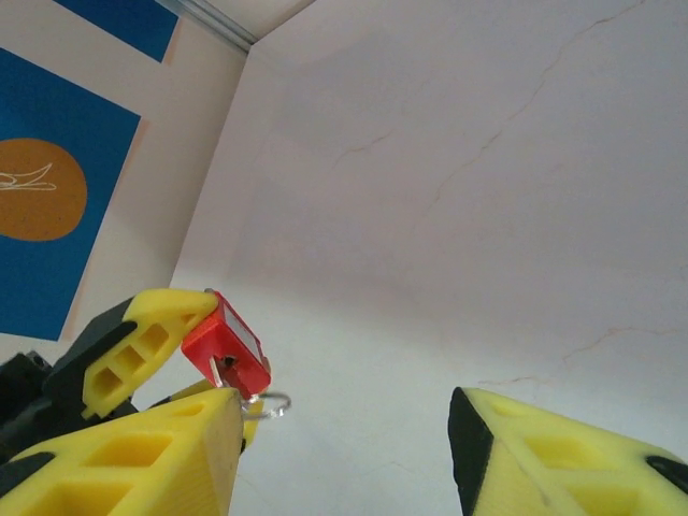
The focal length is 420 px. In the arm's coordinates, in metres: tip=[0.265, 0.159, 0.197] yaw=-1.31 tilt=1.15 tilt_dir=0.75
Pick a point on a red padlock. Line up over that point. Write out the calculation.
Red padlock: at (220, 346)
Where the gripper would land: (614, 444)
Gap right in the picture ≈ -0.090 m
Gap up in the picture ≈ 0.034 m
Picture right, in the arm's axes = (cos(yaw), sin(yaw)) = (cos(-1.31), sin(-1.31)) = (0.258, -0.966)
Picture up, in the arm's axes = (-sin(yaw), cos(yaw)) = (0.966, 0.258)
Move = gap right × picture right + gap up × picture up = -0.090 × (0.258, -0.966) + 0.034 × (0.966, 0.258) = (0.010, 0.096) m
Goal = tip + move = (0.265, 0.159) + (0.010, 0.096) = (0.275, 0.255) m
Distance to move = √(0.010² + 0.096²) = 0.097 m
Lined up before moving (within 0.02 m)? 0.097 ≥ 0.02, so no
